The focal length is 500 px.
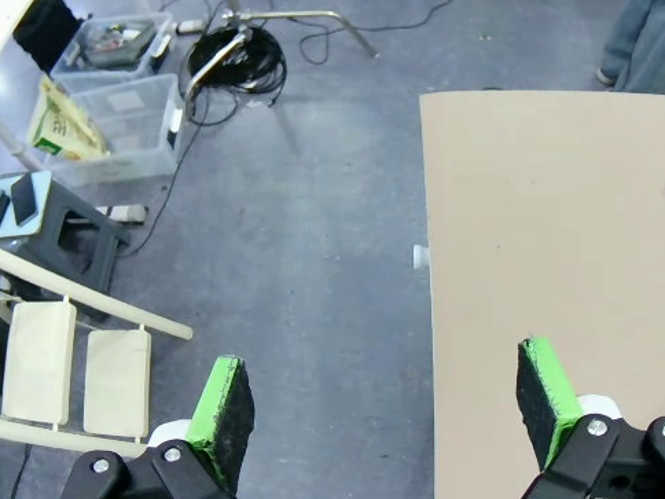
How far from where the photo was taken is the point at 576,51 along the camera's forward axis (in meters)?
1.711

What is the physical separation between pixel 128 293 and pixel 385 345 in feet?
2.795

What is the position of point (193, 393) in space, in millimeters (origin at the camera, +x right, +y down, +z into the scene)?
(-412, 425, 1390)

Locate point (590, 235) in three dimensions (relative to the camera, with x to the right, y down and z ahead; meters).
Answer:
(0.290, -0.013, 0.510)

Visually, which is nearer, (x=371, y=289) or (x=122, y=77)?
(x=371, y=289)

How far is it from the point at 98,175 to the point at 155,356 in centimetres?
74.7

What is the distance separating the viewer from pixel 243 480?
1.269m

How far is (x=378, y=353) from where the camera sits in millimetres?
1369

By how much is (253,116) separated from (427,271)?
87.1 centimetres

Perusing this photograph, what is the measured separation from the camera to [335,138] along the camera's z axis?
1.692m

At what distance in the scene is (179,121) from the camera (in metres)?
1.730

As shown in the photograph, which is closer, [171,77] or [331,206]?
[331,206]

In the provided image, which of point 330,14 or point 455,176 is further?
point 330,14

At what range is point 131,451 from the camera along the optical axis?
110.0 centimetres

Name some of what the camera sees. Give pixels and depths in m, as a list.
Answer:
- table [568,342]: 0.469 m

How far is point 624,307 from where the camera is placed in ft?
1.548

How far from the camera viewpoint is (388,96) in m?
1.734

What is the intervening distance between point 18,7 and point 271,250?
1019 mm
